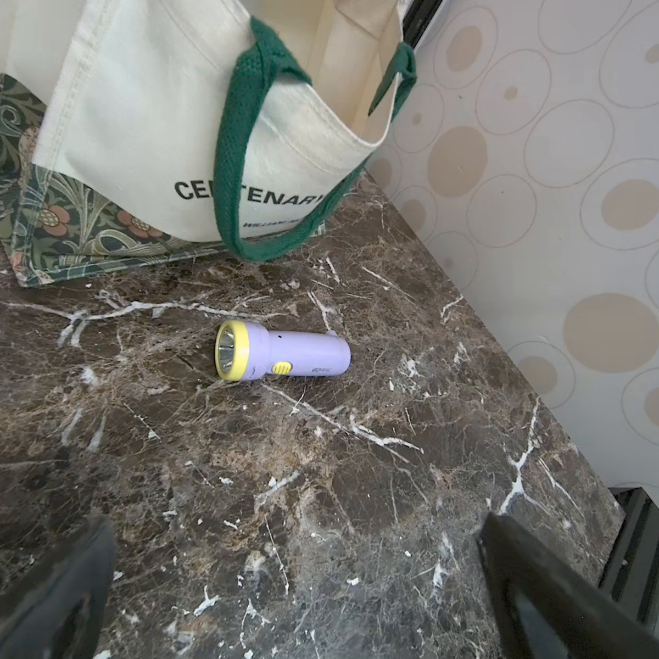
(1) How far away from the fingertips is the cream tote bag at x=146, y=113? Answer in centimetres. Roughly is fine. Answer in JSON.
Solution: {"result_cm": 21}
